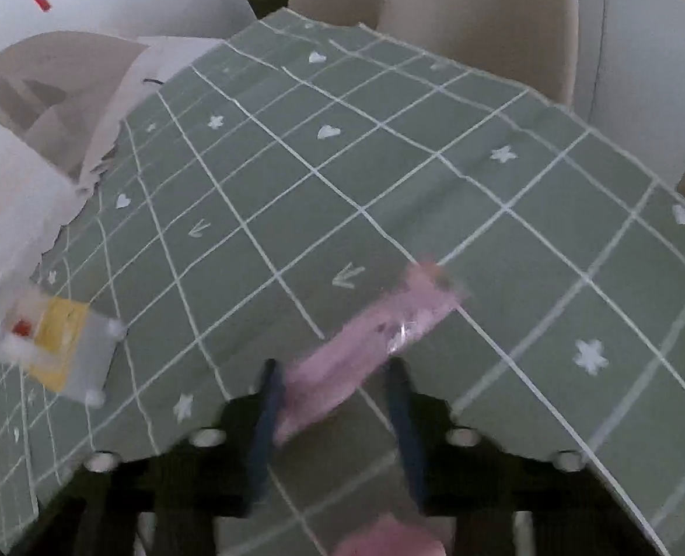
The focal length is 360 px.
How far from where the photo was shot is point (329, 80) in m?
0.241

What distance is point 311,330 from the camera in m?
0.152

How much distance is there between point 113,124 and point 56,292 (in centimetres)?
22.7

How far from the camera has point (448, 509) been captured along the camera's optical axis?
0.062 meters

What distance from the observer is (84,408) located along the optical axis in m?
0.170

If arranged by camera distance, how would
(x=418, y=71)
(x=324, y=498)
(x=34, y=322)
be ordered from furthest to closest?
1. (x=418, y=71)
2. (x=34, y=322)
3. (x=324, y=498)

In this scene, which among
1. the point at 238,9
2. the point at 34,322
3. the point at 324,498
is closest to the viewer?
the point at 324,498

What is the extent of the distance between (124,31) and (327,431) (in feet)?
6.323

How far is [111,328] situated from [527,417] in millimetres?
215

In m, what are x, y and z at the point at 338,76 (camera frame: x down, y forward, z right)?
(-0.151, 0.240, -0.002)

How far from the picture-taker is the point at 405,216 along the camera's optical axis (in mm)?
164

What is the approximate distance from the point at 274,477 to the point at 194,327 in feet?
0.281

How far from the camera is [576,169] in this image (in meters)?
0.149

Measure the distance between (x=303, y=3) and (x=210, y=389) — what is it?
3.924ft

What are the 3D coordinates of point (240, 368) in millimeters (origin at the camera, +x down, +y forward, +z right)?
(40, 153, -46)

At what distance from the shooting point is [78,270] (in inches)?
9.25

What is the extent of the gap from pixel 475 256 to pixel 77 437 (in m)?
0.245

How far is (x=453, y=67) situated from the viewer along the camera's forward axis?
0.696ft

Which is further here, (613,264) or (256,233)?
(256,233)

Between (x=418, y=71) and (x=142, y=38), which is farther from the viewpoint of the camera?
(x=142, y=38)

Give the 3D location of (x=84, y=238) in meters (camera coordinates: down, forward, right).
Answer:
(-0.035, 0.253, -0.223)

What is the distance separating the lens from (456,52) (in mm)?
629

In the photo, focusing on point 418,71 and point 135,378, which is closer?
point 135,378
